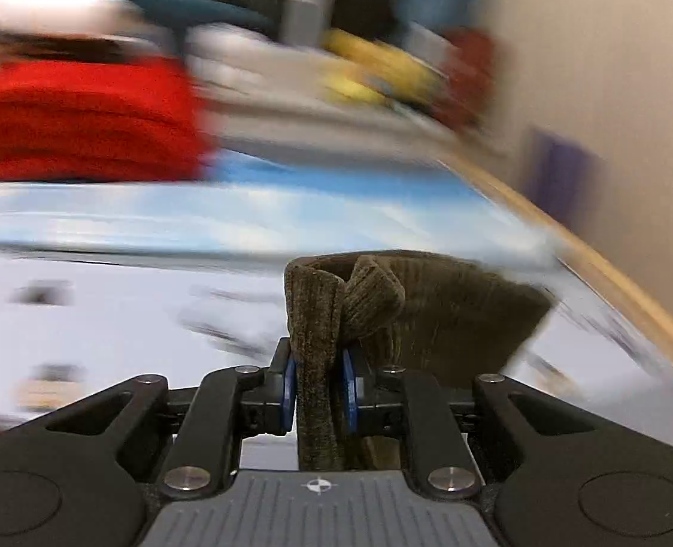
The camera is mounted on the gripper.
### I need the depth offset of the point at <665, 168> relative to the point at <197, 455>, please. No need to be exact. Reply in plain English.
Approximately 0.94 meters.

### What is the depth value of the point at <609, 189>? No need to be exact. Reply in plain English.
The point at <609, 189> sits about 1.22 meters away.

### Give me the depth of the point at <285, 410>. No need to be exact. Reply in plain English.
0.09 meters, roughly.

